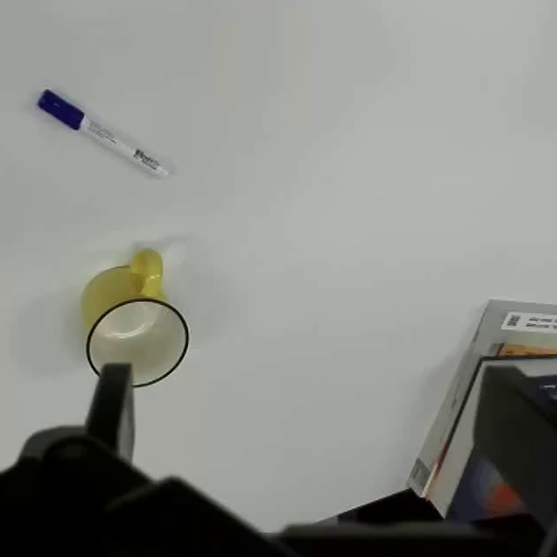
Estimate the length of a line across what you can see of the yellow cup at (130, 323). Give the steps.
True size ~ 12.0 cm
Opposite edges: (109, 268), (152, 382)
Apparent size = sqrt((152 - 109)**2 + (382 - 268)**2) = 122 px
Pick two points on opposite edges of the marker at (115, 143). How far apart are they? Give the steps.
True size ~ 13.6 cm
Opposite edges: (41, 97), (168, 176)
Apparent size = sqrt((168 - 41)**2 + (176 - 97)**2) = 150 px
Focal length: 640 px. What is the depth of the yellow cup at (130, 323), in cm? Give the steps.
Depth = focal length * true size / apparent size = 640 * 12.0 / 122 = 63.0 cm
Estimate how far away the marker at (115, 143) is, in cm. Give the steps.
Depth = focal length * true size / apparent size = 640 * 13.6 / 150 = 58.0 cm
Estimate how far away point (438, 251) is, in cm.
75.3
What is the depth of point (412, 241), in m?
0.735
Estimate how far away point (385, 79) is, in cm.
63.2
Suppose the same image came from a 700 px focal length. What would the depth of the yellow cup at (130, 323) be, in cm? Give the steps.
Depth = focal length * true size / apparent size = 700 * 12.0 / 122 = 68.9 cm
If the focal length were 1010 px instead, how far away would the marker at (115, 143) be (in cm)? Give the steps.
Depth = focal length * true size / apparent size = 1010 * 13.6 / 150 = 91.6 cm
